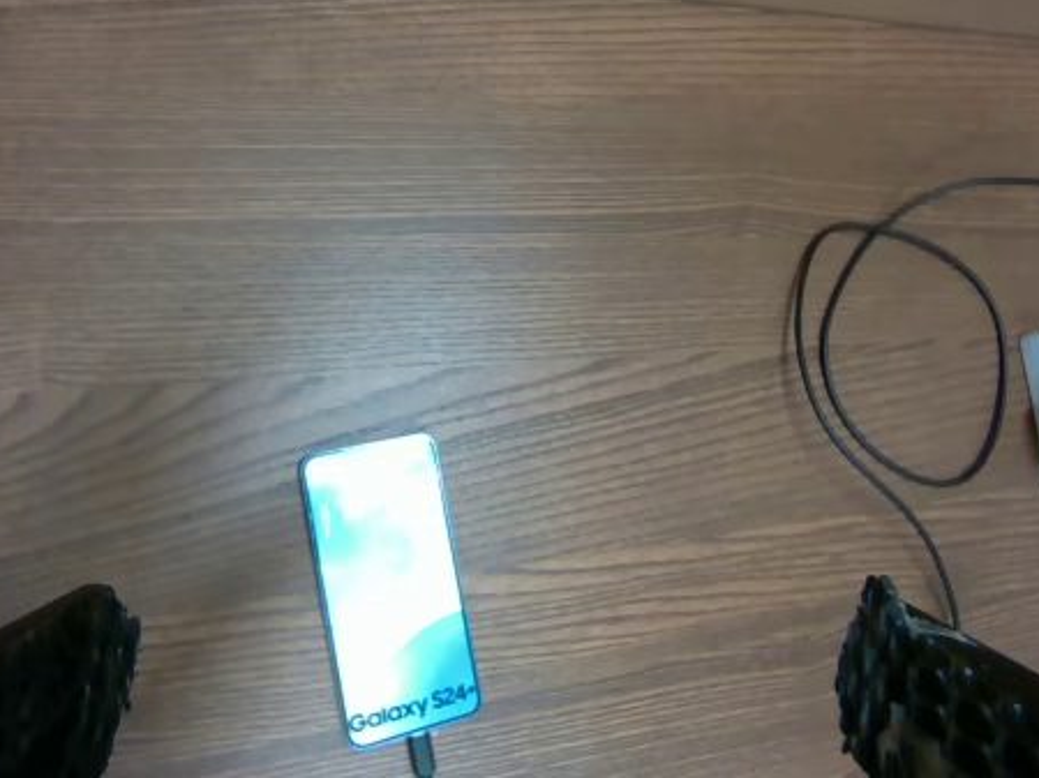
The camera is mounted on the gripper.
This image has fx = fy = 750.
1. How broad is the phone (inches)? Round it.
3 inches
